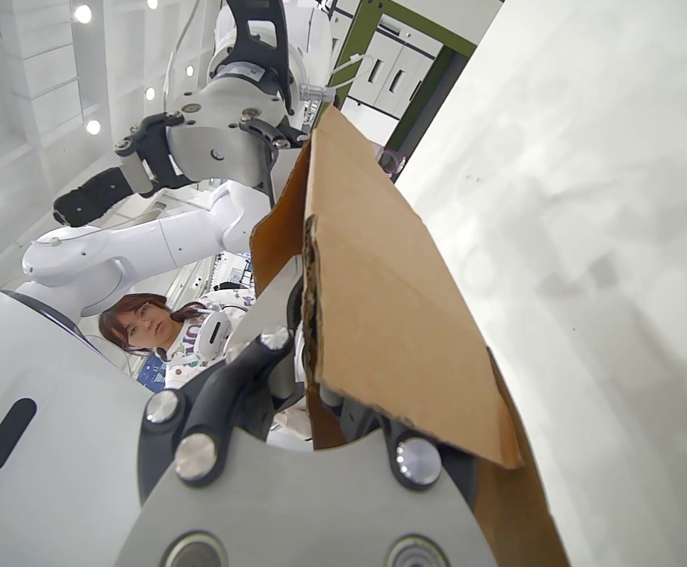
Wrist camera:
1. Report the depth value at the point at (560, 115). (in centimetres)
The depth is 24.1 cm.
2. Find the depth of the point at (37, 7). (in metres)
Depth: 2.424 m.
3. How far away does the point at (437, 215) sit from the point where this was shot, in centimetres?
39.7 cm.
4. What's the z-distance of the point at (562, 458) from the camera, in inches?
I'd say 7.5 in.
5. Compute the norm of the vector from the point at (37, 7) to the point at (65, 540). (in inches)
It's about 203.9 in.
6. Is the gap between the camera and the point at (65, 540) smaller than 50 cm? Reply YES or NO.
YES
